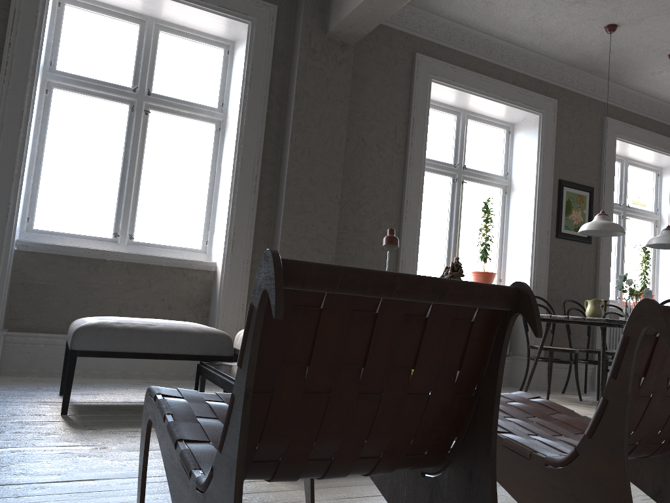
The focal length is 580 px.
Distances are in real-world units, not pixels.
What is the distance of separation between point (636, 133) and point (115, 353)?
6.03 metres

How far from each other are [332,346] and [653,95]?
266 inches

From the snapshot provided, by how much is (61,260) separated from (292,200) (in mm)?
1667

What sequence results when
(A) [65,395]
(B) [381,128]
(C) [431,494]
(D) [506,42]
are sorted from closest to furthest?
(C) [431,494], (A) [65,395], (B) [381,128], (D) [506,42]

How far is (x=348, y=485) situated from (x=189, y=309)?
267 cm

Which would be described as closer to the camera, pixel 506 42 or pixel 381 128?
pixel 381 128

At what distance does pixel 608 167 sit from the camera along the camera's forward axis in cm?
636

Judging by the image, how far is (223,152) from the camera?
4730mm

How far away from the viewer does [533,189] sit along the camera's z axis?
5.89 metres

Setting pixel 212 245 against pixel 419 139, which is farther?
pixel 419 139

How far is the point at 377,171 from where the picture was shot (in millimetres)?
5010

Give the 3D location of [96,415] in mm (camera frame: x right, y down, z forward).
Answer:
(-1315, 818, 2892)

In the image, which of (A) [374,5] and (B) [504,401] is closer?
(B) [504,401]

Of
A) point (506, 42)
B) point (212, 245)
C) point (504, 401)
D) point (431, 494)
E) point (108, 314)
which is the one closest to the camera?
point (431, 494)

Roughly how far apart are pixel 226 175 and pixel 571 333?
385 cm

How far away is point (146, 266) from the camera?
169 inches

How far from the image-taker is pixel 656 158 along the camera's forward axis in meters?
7.06

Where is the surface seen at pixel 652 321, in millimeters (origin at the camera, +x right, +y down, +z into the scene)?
(620, 149, 1228)

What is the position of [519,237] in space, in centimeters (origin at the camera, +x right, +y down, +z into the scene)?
(165, -15, 599)

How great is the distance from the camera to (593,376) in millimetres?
6091

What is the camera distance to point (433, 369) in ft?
3.53

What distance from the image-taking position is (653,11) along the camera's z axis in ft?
15.8

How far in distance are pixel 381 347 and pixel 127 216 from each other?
3843mm
